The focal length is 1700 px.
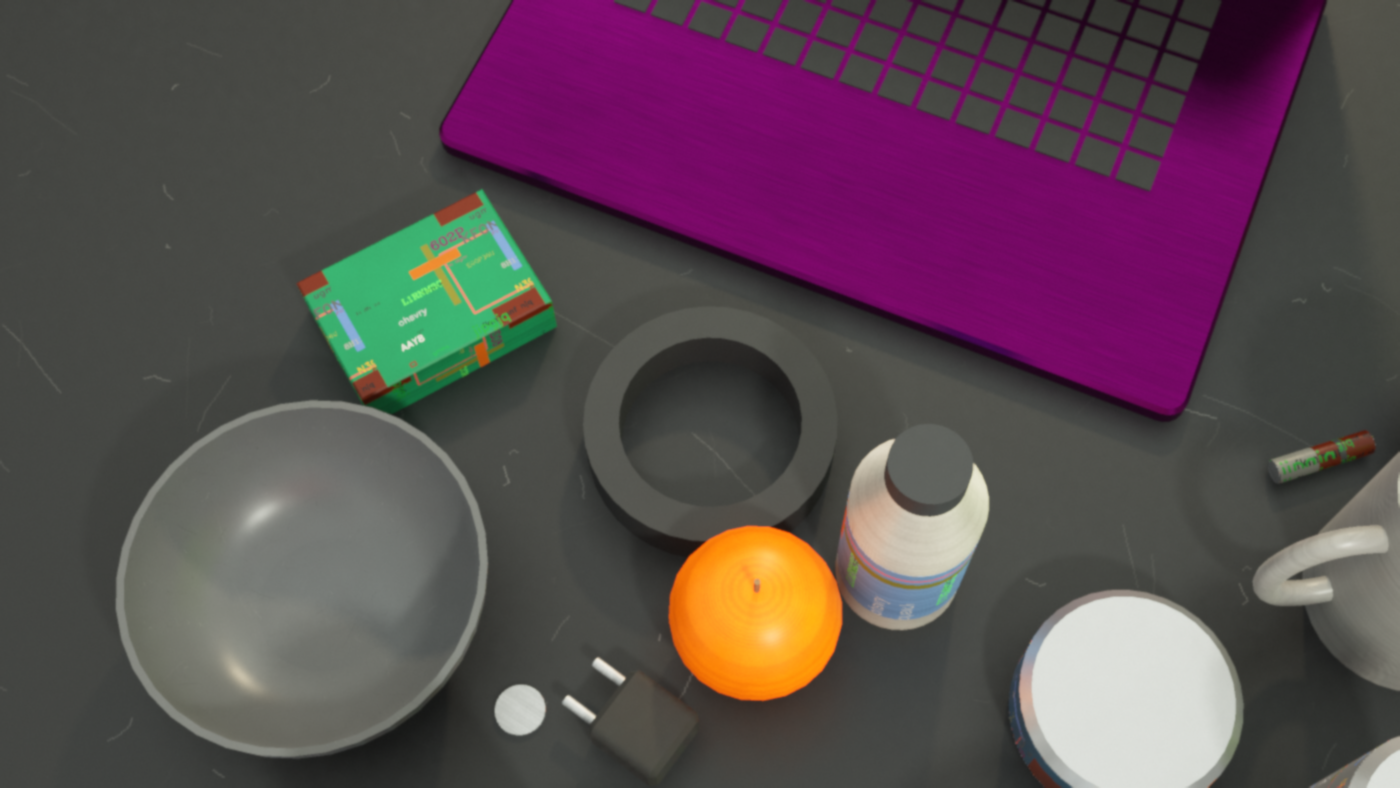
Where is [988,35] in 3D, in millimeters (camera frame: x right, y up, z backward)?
(135, 167, -795)

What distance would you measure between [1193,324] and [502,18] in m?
0.346

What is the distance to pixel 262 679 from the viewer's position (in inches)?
26.91

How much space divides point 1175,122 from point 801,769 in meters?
0.339

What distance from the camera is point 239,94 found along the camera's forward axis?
0.801 meters

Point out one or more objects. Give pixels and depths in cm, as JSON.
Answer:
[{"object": "coin", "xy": [520, 710], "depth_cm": 68.1}, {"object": "battery", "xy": [1321, 456], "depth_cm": 71.1}]

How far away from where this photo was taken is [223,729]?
649 millimetres

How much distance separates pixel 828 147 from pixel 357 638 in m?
0.300

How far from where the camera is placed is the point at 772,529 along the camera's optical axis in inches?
26.14

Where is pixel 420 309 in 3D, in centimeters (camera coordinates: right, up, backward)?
(-11.9, 3.6, -72.5)

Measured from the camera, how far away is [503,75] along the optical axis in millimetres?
789

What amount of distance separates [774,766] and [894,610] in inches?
3.07

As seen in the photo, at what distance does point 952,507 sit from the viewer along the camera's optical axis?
23.51 inches

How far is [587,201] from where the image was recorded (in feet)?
2.518

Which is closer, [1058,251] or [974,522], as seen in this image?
[974,522]

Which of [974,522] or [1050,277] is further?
[1050,277]

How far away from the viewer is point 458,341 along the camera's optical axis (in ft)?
2.357

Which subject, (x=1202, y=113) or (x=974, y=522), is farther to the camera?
(x=1202, y=113)
